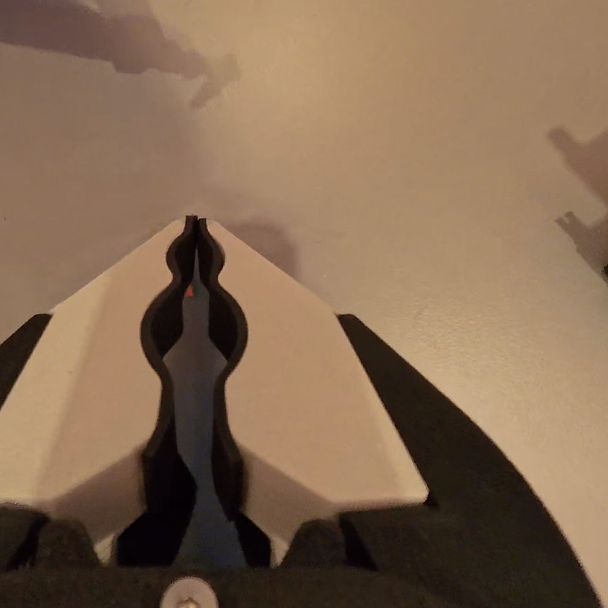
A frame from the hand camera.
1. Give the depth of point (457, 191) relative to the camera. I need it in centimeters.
15.8 centimetres
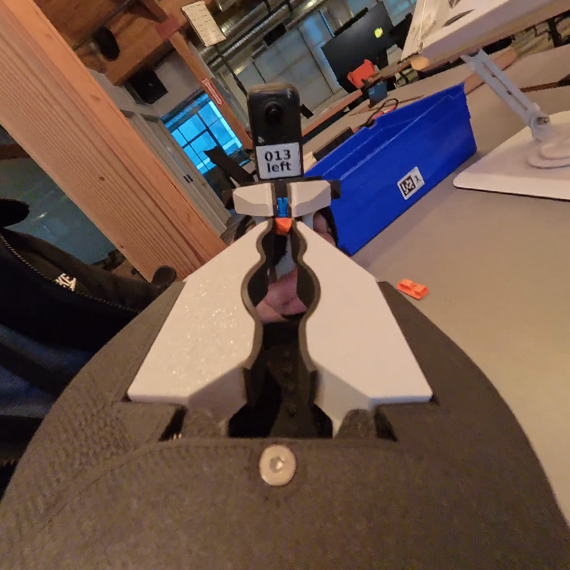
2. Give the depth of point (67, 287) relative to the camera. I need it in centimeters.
31.0 centimetres
